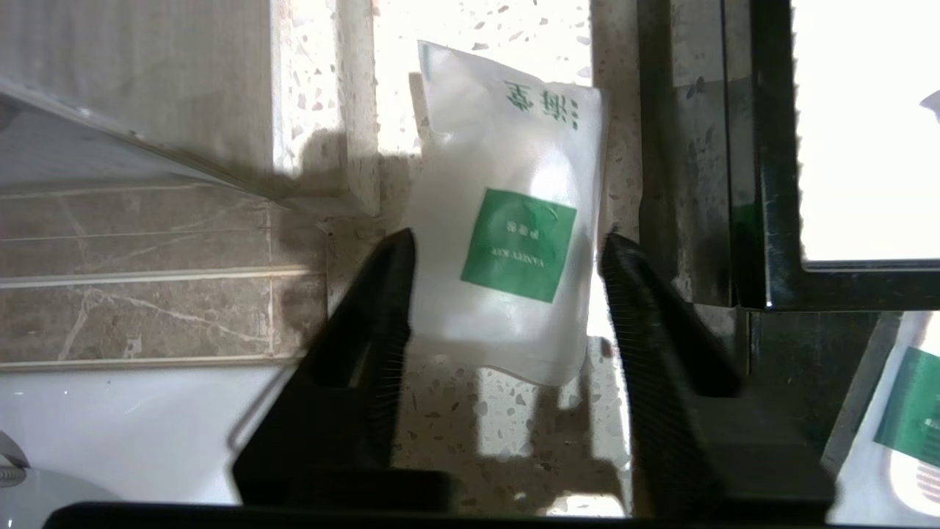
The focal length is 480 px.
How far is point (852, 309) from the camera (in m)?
0.088
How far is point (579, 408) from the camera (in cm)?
15.0
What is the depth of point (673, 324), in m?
0.094
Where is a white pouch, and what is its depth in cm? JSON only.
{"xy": [501, 214], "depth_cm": 14.3}
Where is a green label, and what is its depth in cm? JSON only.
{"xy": [517, 254], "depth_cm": 14.4}
